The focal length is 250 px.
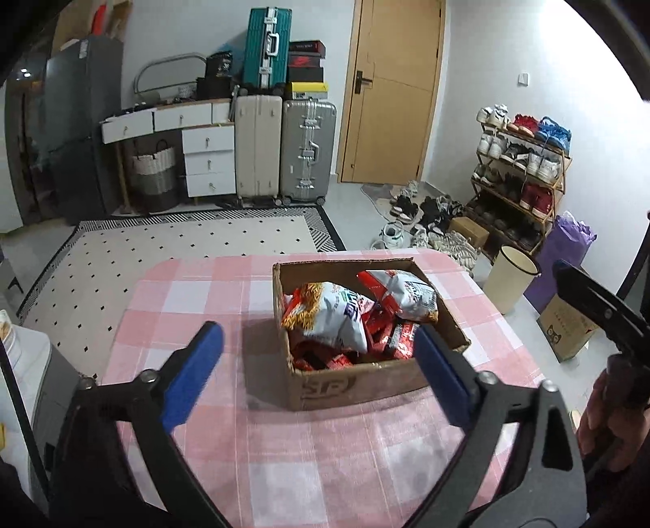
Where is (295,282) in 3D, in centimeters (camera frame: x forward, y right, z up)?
(38.3, -3.7, -3.9)

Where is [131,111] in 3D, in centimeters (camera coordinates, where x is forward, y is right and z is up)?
(128.5, -147.0, 113.3)

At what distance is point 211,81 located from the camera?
4.640ft

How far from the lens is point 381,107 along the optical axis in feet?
7.300

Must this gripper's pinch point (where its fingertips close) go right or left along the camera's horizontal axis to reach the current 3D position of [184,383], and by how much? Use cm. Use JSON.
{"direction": "left", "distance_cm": 4.8}

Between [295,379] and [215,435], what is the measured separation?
6.28 inches

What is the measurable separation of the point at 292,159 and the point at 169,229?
43.40 inches

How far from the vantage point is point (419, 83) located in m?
2.101

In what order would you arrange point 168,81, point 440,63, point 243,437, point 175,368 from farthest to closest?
point 440,63 > point 168,81 > point 243,437 > point 175,368

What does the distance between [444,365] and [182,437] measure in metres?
0.334

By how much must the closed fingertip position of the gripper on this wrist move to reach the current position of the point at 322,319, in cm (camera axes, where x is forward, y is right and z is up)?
(14.4, 0.4, -3.5)

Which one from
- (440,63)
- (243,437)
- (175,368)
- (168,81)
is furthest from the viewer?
(440,63)

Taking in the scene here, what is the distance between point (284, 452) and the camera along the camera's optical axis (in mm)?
243

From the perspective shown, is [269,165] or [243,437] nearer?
[243,437]

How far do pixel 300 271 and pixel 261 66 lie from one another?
1.850 meters

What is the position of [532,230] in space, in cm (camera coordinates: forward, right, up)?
(139.8, 164.1, 20.0)

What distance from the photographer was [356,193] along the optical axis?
245.1cm

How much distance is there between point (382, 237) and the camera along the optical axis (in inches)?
62.44

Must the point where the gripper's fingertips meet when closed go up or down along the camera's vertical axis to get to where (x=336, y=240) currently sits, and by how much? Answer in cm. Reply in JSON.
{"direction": "up", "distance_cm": 14.6}

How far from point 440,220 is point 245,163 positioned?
164.0 centimetres

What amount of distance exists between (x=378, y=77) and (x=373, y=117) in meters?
0.456

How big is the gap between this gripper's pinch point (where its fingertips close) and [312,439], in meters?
0.241

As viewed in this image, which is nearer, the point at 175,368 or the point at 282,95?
the point at 175,368

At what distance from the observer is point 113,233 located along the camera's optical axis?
151.3 centimetres

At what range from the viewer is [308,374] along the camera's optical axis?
223 millimetres

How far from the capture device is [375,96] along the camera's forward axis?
2.147 meters
